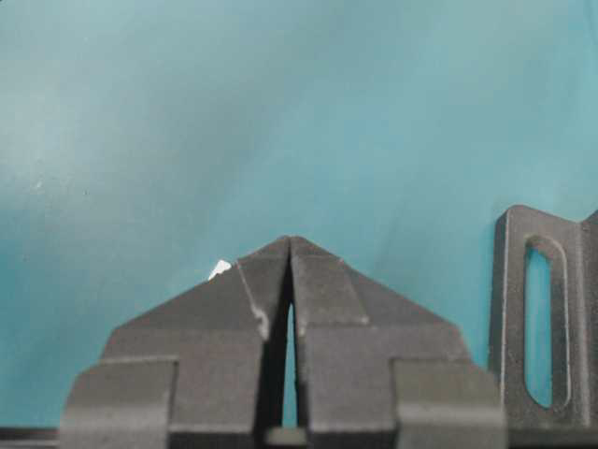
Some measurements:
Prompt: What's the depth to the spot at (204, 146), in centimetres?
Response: about 23.2 centimetres

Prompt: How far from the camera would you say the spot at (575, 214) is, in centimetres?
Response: about 26.0 centimetres

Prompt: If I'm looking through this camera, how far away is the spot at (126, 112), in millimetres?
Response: about 231 millimetres

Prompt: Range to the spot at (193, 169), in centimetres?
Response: about 22.5 centimetres

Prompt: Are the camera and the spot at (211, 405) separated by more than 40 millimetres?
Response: yes

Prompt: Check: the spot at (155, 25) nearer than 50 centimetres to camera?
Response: yes

